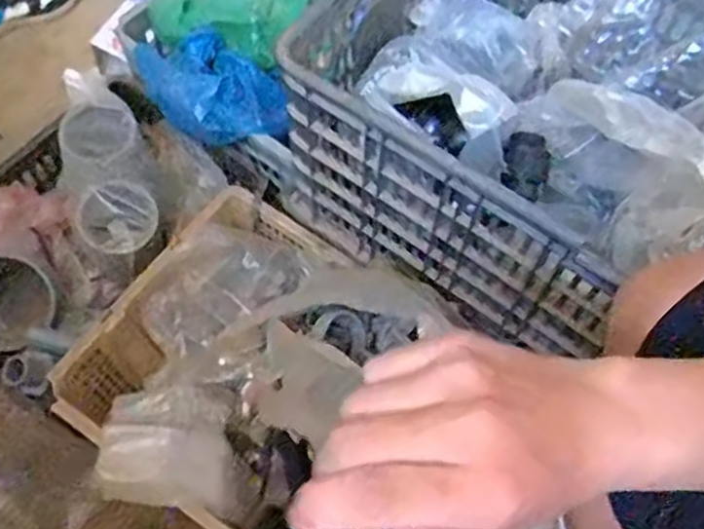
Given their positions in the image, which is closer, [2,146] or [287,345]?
[287,345]

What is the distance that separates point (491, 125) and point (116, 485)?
50.8 cm

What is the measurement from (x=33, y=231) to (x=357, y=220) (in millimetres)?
460

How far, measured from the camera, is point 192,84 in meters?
0.935

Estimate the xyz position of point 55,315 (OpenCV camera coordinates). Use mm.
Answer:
(-372, 63, 896)

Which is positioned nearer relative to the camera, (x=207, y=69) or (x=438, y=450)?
(x=438, y=450)

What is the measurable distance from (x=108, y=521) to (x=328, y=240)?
468 millimetres

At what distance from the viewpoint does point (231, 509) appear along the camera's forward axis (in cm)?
75.8

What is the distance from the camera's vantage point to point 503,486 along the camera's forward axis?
23.7 centimetres

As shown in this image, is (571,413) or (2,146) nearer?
(571,413)

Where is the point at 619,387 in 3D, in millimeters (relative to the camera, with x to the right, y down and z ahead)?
(109, 50, 290)

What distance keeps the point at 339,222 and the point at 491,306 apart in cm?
20.7

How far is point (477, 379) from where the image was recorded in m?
0.257

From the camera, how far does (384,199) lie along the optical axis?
0.732m

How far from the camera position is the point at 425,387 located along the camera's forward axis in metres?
0.259

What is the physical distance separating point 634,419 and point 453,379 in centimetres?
8.2

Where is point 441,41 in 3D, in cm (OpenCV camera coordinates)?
(10.5, -26.2, 83.1)

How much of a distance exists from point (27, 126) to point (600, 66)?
920 mm

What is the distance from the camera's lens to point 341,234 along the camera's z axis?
2.811ft

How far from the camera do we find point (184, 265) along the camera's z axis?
879mm

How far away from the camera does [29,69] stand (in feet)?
4.086

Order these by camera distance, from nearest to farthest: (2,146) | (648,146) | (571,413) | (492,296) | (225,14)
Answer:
(571,413), (648,146), (492,296), (225,14), (2,146)

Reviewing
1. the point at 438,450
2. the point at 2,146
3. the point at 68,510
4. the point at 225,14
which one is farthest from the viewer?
the point at 2,146
